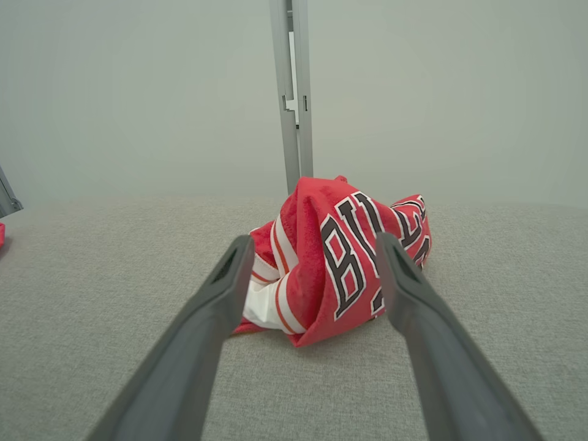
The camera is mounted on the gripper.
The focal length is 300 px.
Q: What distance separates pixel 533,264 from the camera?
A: 31.0 cm
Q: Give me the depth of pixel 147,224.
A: 45.2 cm
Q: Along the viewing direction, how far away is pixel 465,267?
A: 31.1 cm
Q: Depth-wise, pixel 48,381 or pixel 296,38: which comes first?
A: Pixel 48,381
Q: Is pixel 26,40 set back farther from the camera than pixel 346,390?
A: Yep
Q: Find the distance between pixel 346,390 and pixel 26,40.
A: 115.2 cm
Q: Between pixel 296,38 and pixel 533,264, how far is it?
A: 64.2 cm
